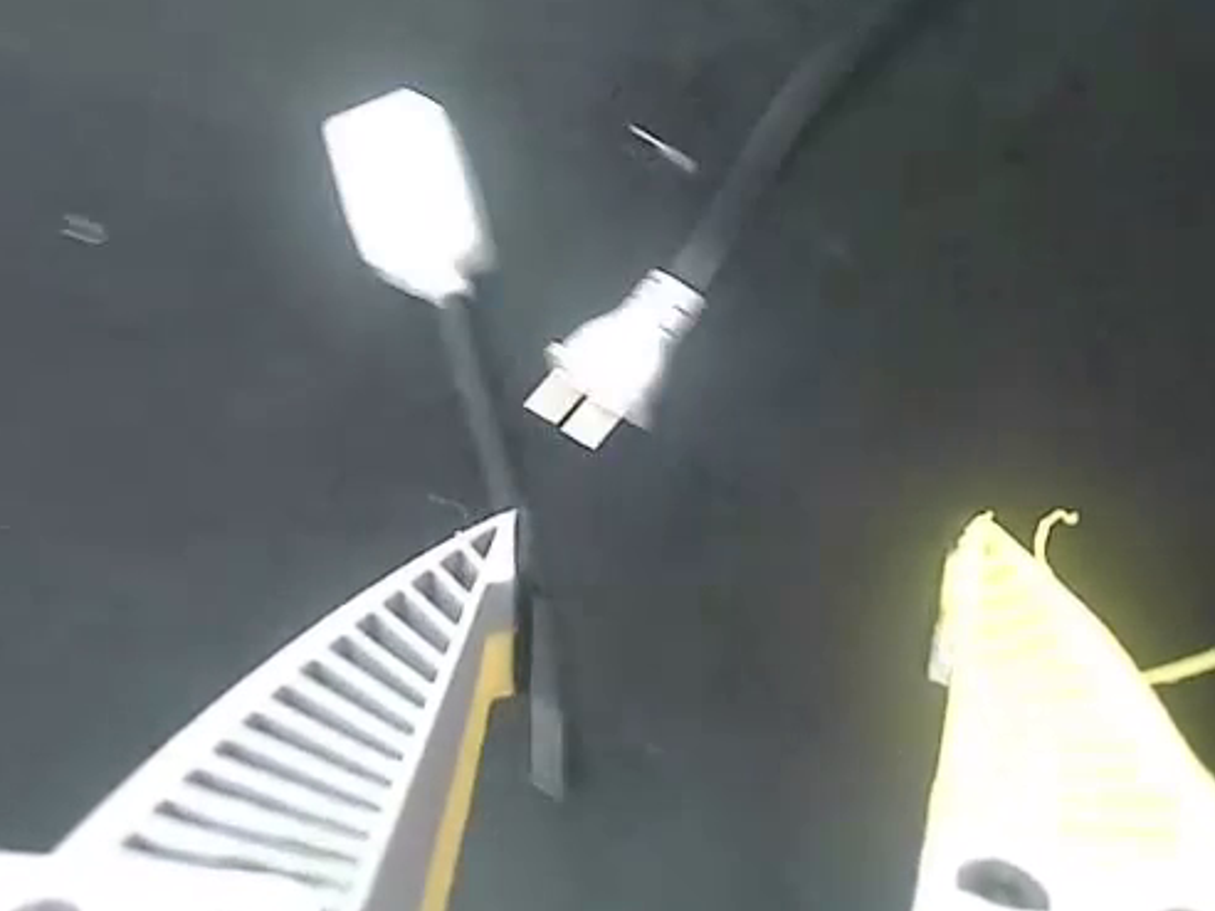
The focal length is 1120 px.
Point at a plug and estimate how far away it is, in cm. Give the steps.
Position in the image: (606, 371)
Edge pixels: (571, 438), (650, 273)
Apparent size = sqrt((650 - 571)^2 + (438 - 273)^2) = 183 px
Real size ≈ 4.8 cm
Distance from the camera = focal length * real size / apparent size = 1120 * 4.8 / 183 = 29.4 cm
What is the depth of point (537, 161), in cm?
32.4
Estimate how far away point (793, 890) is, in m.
0.246
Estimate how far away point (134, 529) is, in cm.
31.4
